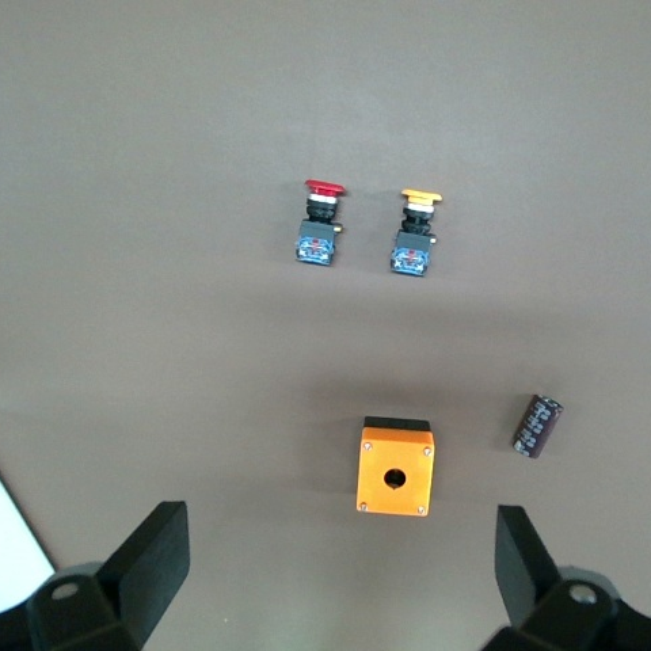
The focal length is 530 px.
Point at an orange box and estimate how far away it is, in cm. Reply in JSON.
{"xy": [398, 446], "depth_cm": 51.3}
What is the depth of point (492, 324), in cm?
54.6
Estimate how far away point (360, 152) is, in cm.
51.2
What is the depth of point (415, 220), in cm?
50.3
